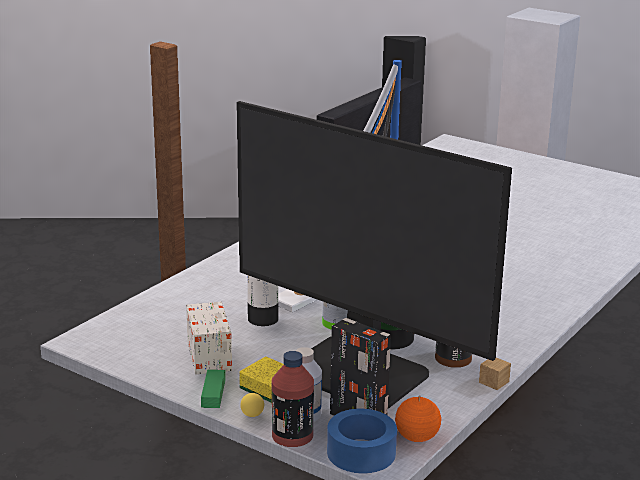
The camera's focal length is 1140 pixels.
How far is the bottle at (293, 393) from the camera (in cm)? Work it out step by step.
True span ≈ 15.6 cm
Edges: (293, 351), (293, 446)
Apparent span = 446 - 351 = 95 px
Distance from the camera = focal length · true span / apparent span = 1140 · 15.6 / 95 = 187.2 cm
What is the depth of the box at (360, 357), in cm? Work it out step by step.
True span ≈ 14.1 cm
Edges: (359, 408), (361, 324)
Apparent span = √((361 - 359)² + (408 - 324)²) = 84 px
Distance from the camera = focal length · true span / apparent span = 1140 · 14.1 / 84 = 191.4 cm
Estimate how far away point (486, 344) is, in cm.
183.6
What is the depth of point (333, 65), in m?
4.355
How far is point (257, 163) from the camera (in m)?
2.010
